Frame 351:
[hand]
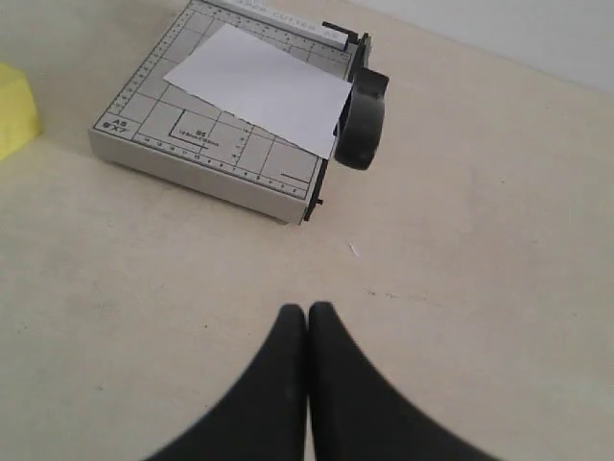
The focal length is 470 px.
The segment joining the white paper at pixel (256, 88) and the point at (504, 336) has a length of 29.9 centimetres.
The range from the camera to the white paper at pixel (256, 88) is 43.3 centimetres.
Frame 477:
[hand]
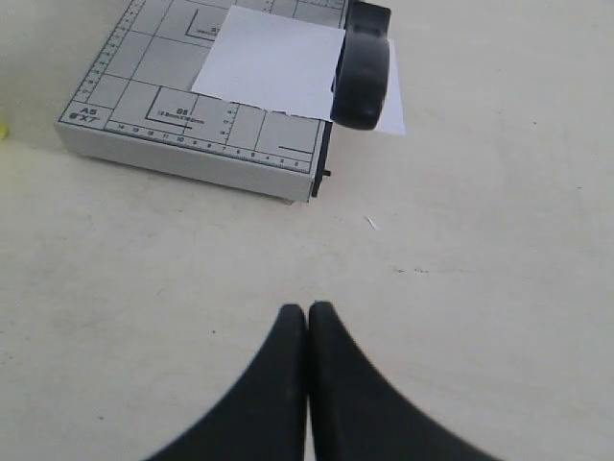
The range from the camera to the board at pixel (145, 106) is 33.6 centimetres.
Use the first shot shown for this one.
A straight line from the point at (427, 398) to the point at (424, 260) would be 11.5 centimetres long.
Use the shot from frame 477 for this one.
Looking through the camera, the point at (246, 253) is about 32.5 centimetres away.
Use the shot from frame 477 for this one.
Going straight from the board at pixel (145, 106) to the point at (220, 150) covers 6.5 centimetres.
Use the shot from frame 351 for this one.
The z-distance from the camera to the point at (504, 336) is 38.2 centimetres.
